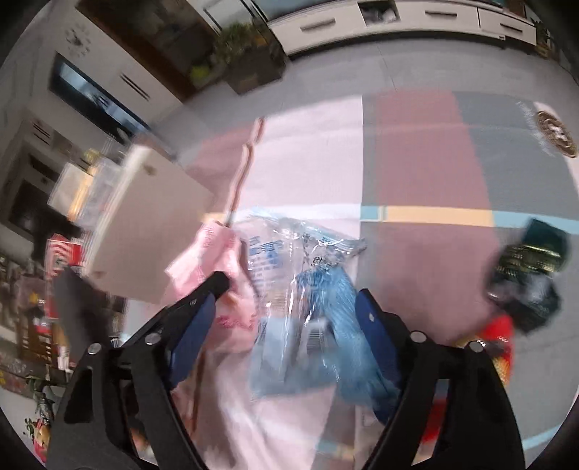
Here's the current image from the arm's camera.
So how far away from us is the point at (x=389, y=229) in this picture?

16.8 cm.

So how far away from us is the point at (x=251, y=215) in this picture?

24.2 cm.

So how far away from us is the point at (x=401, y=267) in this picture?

15.3 cm.

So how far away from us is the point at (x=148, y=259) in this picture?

23.7 cm.

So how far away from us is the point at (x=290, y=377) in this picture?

14.3 cm.

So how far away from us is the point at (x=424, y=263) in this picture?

14.5 cm.

